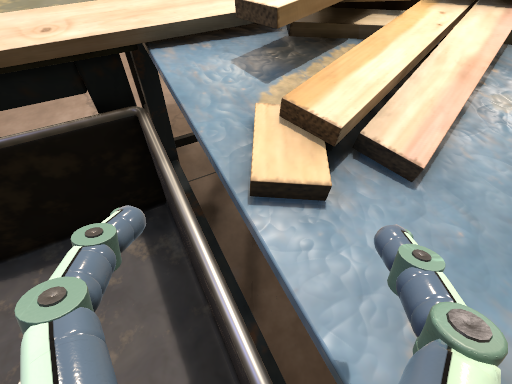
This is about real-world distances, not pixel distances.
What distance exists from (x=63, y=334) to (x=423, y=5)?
1.395 ft

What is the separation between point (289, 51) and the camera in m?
0.303

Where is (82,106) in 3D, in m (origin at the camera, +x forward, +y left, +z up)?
(1.481, 0.920, 0.453)

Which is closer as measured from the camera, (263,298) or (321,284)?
(321,284)

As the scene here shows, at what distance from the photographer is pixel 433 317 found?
5.5 centimetres

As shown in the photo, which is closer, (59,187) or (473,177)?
(473,177)

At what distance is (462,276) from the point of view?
0.510 feet

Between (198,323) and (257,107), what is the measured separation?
297mm

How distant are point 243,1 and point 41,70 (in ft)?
0.769

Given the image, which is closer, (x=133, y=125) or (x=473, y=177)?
(x=473, y=177)

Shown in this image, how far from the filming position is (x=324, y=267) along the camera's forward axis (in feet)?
0.506

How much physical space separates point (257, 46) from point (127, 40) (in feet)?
0.437

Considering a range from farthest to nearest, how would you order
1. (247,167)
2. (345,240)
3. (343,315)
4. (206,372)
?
(206,372), (247,167), (345,240), (343,315)

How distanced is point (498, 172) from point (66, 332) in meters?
0.268

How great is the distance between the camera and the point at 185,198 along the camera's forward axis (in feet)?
0.858

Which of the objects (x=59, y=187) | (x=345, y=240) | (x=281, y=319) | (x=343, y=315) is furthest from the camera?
(x=281, y=319)

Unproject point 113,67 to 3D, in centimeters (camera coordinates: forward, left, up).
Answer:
(33.8, 17.3, 15.1)

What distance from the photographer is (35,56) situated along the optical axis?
0.259 m

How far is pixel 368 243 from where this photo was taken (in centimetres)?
16.5

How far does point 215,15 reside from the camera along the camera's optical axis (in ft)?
0.967

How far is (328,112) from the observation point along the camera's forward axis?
0.615 feet

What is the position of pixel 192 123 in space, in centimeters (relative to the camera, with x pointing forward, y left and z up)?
(22.4, 5.1, 5.5)

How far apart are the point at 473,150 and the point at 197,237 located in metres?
0.232
